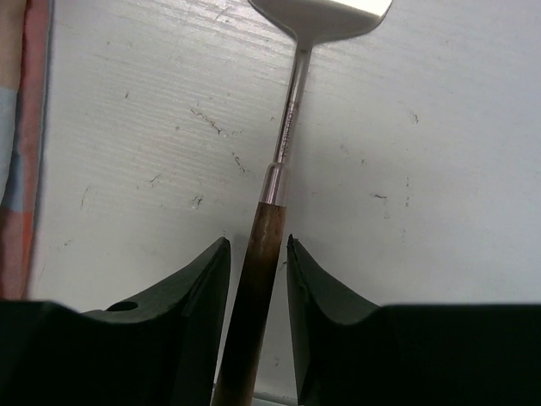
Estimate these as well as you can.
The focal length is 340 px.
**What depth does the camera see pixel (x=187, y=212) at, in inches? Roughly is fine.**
6 in

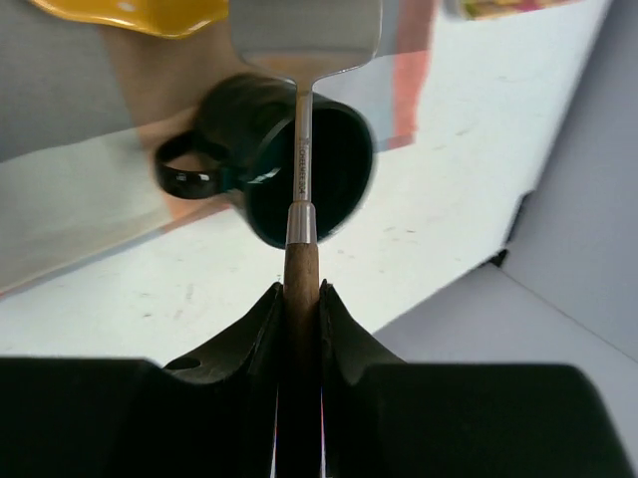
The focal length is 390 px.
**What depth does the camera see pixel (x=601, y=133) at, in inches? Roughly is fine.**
21 in

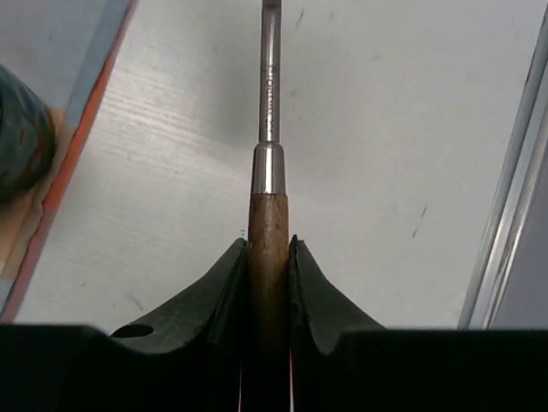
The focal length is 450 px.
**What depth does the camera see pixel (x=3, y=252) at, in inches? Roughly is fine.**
11 in

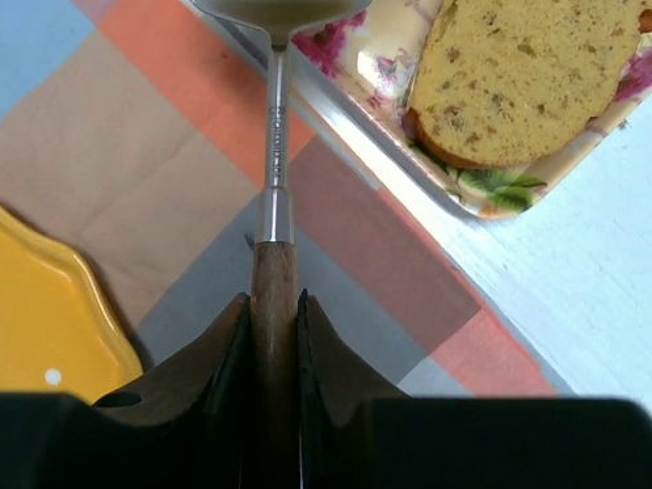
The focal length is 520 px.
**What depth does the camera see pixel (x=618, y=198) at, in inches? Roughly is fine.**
9 in

